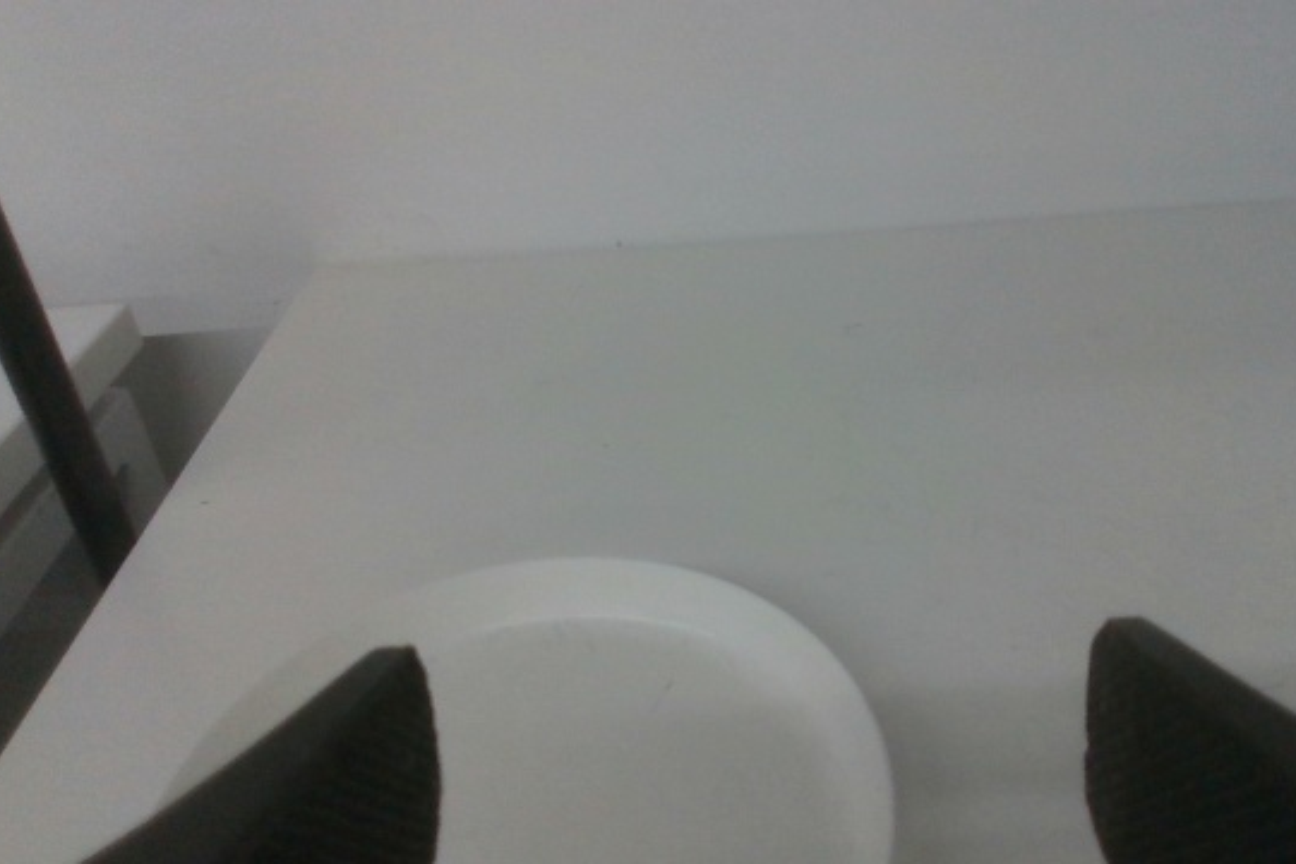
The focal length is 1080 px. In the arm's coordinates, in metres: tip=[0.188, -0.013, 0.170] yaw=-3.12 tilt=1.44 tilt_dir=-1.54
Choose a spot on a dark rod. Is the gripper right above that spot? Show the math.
Dark rod: pixel (42, 358)
Where the gripper would land: below the image
Gap right in the image ≈ -0.249 m
Gap up in the image ≈ 0.260 m
Image right, in the arm's axes = (cos(yaw), sin(yaw)) = (cos(-3.12), sin(-3.12)) = (-1.000, -0.022)
Image up, in the arm's axes = (-sin(yaw), cos(yaw)) = (0.022, -1.000)
Move = gap right * image right + gap up * image up = -0.249 * (-1.000, -0.022) + 0.260 * (0.022, -1.000) = (0.255, -0.255) m
Target = tip + move = (0.188, -0.013) + (0.255, -0.255) = (0.443, -0.268) m
Distance to move = sqrt(0.255^2 + (-0.255)^2) = 0.361 m
Lined up (within 0.02 m)? 0.361 >= 0.02, so no
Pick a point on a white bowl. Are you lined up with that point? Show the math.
White bowl: pixel (591, 709)
Where the gripper would land: below the image
Gap right in the image ≈ -0.053 m
Gap up in the image ≈ 0.147 m
Image right, in the arm's axes = (cos(yaw), sin(yaw)) = (cos(-3.12), sin(-3.12)) = (-1.000, -0.022)
Image up, in the arm's axes = (-sin(yaw), cos(yaw)) = (0.022, -1.000)
Move = gap right * image right + gap up * image up = -0.053 * (-1.000, -0.022) + 0.147 * (0.022, -1.000) = (0.056, -0.146) m
Target = tip + move = (0.188, -0.013) + (0.056, -0.146) = (0.244, -0.159) m
Distance to move = sqrt(0.056^2 + (-0.146)^2) = 0.156 m
Lined up (within 0.02 m)? 0.156 >= 0.02, so no
